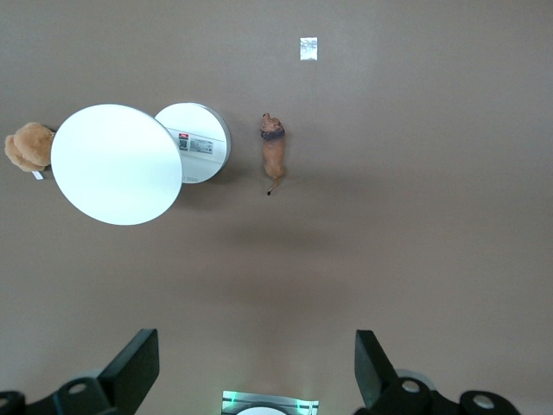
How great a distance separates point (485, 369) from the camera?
639 millimetres

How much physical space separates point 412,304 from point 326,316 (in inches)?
6.15

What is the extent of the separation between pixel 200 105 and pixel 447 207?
1.375 ft

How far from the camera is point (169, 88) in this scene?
499 millimetres

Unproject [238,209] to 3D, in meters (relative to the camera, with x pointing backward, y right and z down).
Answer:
(-0.555, -0.068, -0.003)

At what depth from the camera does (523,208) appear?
1.768 feet

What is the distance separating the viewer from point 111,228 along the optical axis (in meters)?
0.57

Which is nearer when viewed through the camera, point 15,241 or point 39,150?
point 39,150

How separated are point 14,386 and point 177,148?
0.72 metres

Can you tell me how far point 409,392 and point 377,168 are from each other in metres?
0.46

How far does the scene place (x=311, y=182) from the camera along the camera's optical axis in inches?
21.15

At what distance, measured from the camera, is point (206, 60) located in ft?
1.59

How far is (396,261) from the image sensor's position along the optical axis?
1.886 ft

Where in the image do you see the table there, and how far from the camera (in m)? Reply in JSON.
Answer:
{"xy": [255, 364], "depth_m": 0.653}

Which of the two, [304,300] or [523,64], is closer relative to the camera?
[523,64]

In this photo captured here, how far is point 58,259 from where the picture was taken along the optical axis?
1.951 ft

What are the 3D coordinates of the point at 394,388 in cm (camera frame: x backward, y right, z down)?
(-10.6, 3.7, 5.6)
